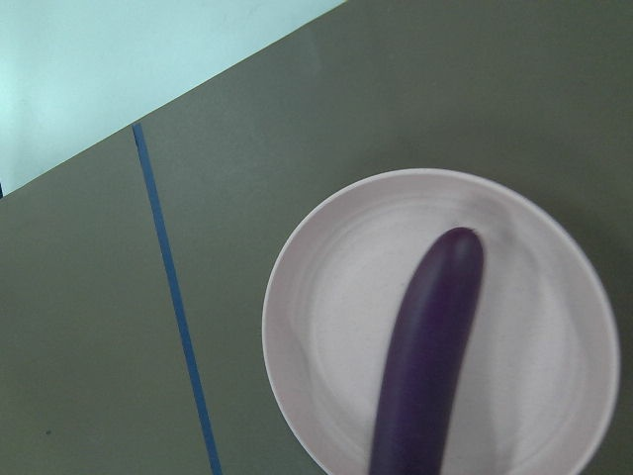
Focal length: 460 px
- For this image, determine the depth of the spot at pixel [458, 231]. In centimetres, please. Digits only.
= 23.7
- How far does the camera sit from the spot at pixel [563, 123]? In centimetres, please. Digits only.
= 23.0
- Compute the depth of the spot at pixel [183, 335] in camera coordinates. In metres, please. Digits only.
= 0.363
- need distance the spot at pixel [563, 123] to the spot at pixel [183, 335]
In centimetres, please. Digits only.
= 29.7
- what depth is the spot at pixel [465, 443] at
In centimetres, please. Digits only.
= 25.9
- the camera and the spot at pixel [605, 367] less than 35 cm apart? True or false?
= true
